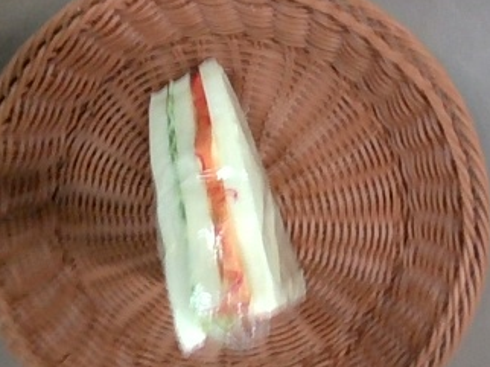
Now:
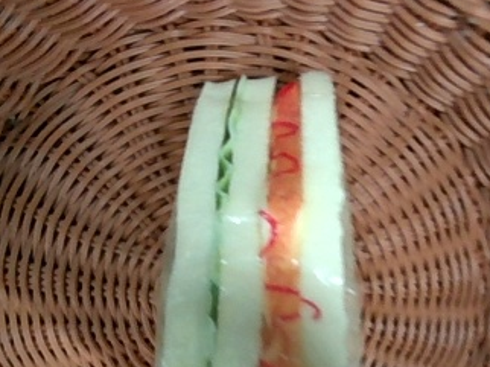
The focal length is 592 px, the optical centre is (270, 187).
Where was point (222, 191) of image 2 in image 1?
[173, 151]
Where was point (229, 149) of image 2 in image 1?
[172, 128]
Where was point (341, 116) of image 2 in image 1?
[240, 78]
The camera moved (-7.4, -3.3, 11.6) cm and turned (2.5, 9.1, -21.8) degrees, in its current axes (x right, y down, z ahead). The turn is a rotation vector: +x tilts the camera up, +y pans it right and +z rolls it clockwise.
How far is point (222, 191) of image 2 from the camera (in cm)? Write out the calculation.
In image 1: (173, 151)
Lens distortion: small
With the camera's turn undone = (173, 151) rotated by (-2.5, -9.1, 21.8) degrees = (92, 123)
Parallax in x = 92 - 222 = -130 px
Pixels from centre = 92 - 270 = -178 px
Depth = (focal length * move right - pixels from centre * move ahead) / parallax = (592 * (-7.4) - (-178) * 11.6) / (-130) = (-4380.8 - (-2064.8)) / (-130) = -2316 / (-130) = 17.8 cm
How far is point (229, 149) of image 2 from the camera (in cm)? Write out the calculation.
In image 1: (172, 128)
Lens distortion: small
With the camera's turn undone = (172, 128) rotated by (-2.5, -9.1, 21.8) degrees = (100, 101)
Parallax in x = 100 - 229 = -129 px
Pixels from centre = 100 - 270 = -170 px
Depth = (focal length * move right - pixels from centre * move ahead) / parallax = (592 * (-7.4) - (-170) * 11.6) / (-129) = (-4380.8 - (-1972)) / (-129) = -2408.8 / (-129) = 18.7 cm
